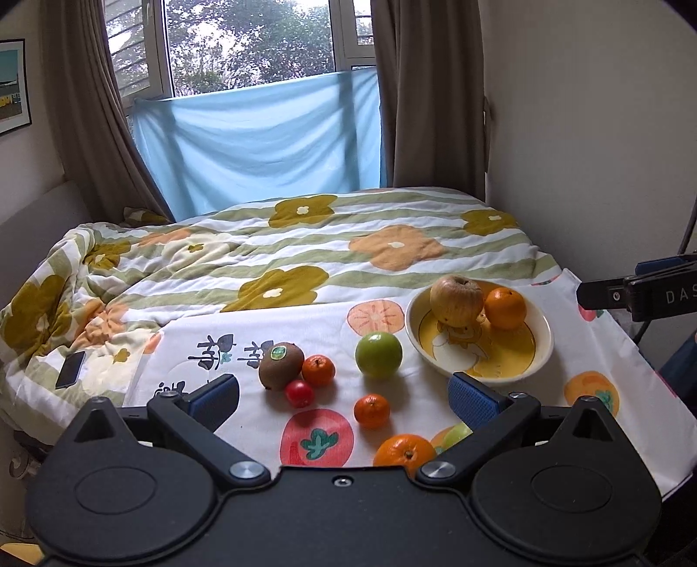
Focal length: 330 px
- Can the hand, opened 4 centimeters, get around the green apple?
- no
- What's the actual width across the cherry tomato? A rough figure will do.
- 3 centimeters
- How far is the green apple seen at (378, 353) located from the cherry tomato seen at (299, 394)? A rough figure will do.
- 10 centimeters
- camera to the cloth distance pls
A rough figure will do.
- 33 centimeters
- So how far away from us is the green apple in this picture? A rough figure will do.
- 35 centimeters
